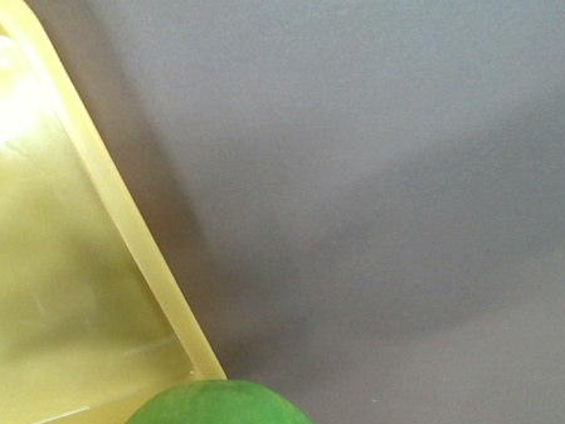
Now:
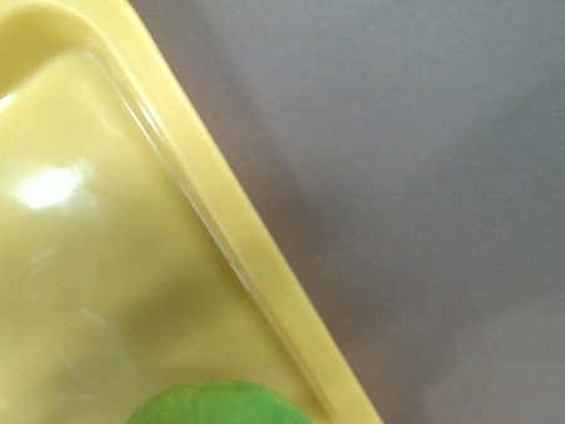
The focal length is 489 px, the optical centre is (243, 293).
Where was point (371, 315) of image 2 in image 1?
[218, 270]
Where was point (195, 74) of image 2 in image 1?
[91, 66]
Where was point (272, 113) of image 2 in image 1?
[148, 105]
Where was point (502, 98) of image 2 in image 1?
[319, 120]
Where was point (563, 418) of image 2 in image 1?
[359, 368]
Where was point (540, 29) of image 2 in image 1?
[346, 74]
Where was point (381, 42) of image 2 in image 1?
[232, 64]
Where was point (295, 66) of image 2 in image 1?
[167, 72]
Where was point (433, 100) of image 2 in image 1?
[269, 113]
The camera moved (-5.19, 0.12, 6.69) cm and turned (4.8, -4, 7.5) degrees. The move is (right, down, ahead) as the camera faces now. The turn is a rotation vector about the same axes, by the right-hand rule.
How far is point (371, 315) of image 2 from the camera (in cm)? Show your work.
In image 1: (218, 270)
Lens distortion: small
With the camera's turn undone = (218, 270) rotated by (-4.8, 4, -7.5) degrees = (252, 312)
Disparity in x = 252 − 371 = -119 px
Pixels from centre = 252 − 243 = 9 px
Depth = (focal length × move right − pixels from centre × move ahead) / disparity = (489 × (-5.19) − 9 × 6.69) / (-119) = (-2537.91 − 60.21) / (-119) = -2598.12 / (-119) = 21.8 cm
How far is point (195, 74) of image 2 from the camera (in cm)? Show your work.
In image 1: (91, 66)
Lens distortion: small
With the camera's turn undone = (91, 66) rotated by (-4.8, 4, -7.5) degrees = (108, 136)
Disparity in x = 108 − 195 = -87 px
Pixels from centre = 108 − 243 = -135 px
Depth = (focal length × move right − pixels from centre × move ahead) / disparity = (489 × (-5.19) − (-135) × 6.69) / (-87) = (-2537.91 − (-903.15)) / (-87) = -1634.76 / (-87) = 18.8 cm
